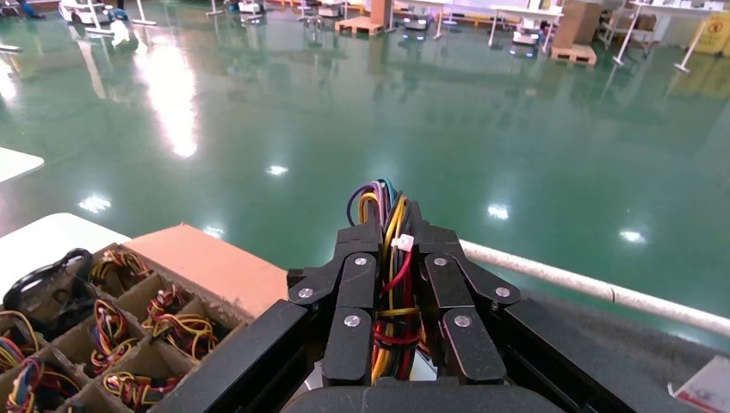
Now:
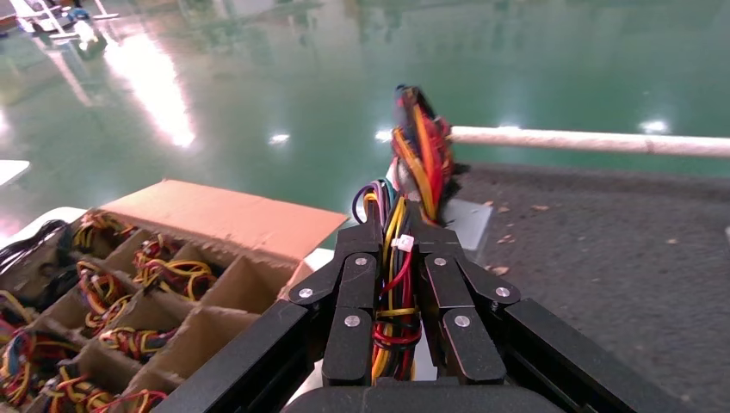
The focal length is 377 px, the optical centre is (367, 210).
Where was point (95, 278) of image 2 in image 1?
[108, 317]
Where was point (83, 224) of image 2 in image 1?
[104, 258]
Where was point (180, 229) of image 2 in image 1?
[192, 282]
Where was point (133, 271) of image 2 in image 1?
[141, 316]
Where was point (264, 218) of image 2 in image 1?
[271, 287]
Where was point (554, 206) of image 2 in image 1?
hidden
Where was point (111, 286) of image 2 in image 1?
[120, 326]
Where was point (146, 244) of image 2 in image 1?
[161, 294]
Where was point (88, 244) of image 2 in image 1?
[101, 277]
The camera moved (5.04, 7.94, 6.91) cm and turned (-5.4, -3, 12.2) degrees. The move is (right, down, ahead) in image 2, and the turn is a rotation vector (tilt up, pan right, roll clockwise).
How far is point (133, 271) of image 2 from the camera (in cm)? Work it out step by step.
In image 1: (141, 316)
Lens distortion: small
Without the rotation = (141, 316) rotated by (5.4, 3, -12.2) degrees = (194, 317)
Disparity in x = 194 - 133 = 61 px
Pixels from centre = 194 - 367 = -173 px
Depth = (focal length * move right - pixels from centre * move ahead) / disparity = (377 * 5.04 - (-173) * 6.91) / 61 = (1900.08 - (-1195.43)) / 61 = 3095.51 / 61 = 50.7 cm
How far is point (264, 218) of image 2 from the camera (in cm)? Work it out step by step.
In image 1: (271, 287)
Lens distortion: small
Without the rotation = (271, 287) rotated by (5.4, 3, -12.2) degrees = (307, 266)
Disparity in y = 266 - 218 = 48 px
Pixels from centre = 266 - 210 = 56 px
Depth = (focal length * move down - pixels from centre * move ahead) / disparity = (377 * 7.94 - 56 * 6.91) / 48 = (2993.38 - 386.96) / 48 = 2606.42 / 48 = 54.3 cm
